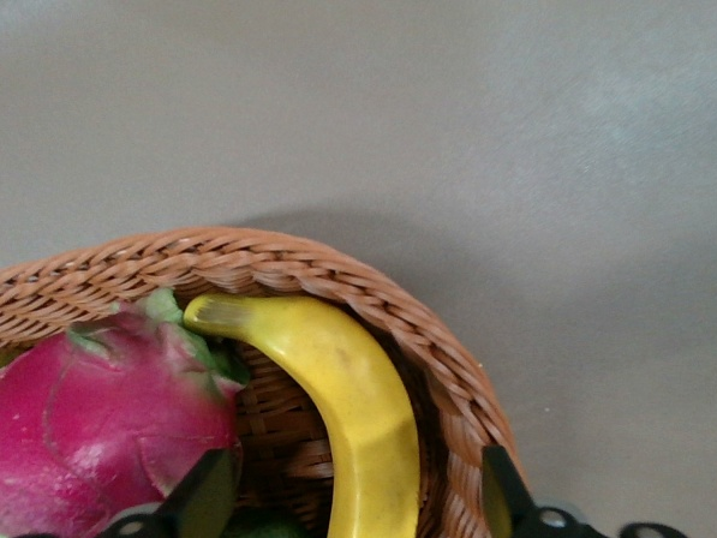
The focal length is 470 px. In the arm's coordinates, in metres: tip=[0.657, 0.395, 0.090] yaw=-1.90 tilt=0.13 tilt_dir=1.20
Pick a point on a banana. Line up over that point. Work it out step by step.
Banana: pixel (351, 378)
Spot straight below the gripper: (367, 430)
Offset right in the image ≈ -0.007 m
Offset up in the image ≈ 0.021 m
Image right, in the arm's axes = (cos(yaw), sin(yaw)) = (cos(-1.90), sin(-1.90)) = (-0.323, -0.946)
Image up, in the arm's axes = (-sin(yaw), cos(yaw)) = (0.946, -0.323)
Move = offset right * image right + offset up * image up = -0.007 * (-0.323, -0.946) + 0.021 * (0.946, -0.323) = (0.022, 0.000) m
Target = tip + move = (0.657, 0.395) + (0.022, 0.000) = (0.679, 0.395) m
Length of the move = sqrt(0.022^2 + 0.000^2) = 0.022 m
Lined up before moving (within 0.02 m)? 0.022 >= 0.02, so no
